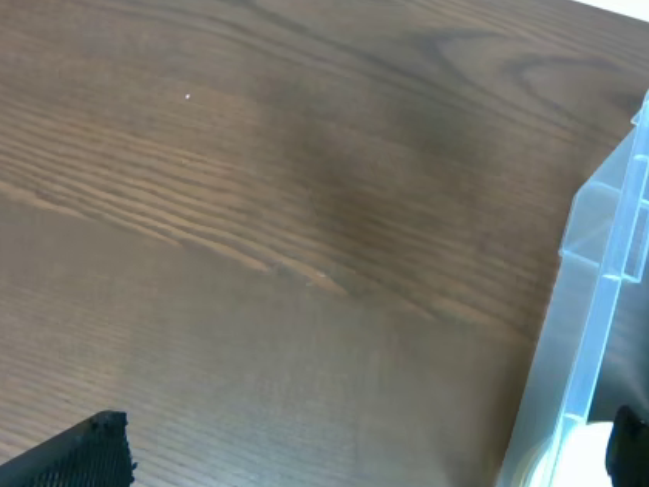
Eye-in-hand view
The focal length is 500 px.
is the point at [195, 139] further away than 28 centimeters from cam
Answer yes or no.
yes
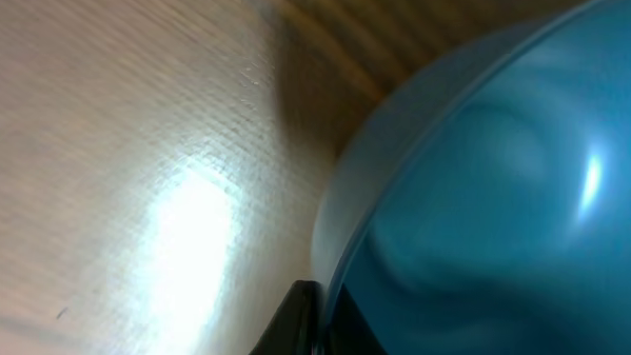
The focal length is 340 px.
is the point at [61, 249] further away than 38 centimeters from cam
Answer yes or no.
no
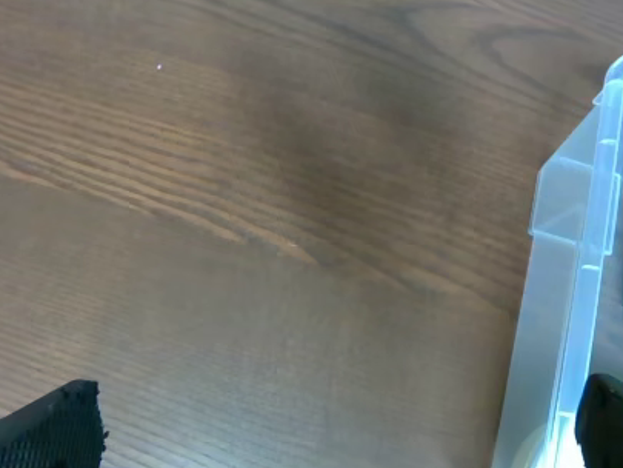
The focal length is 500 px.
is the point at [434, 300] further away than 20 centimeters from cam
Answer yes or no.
yes
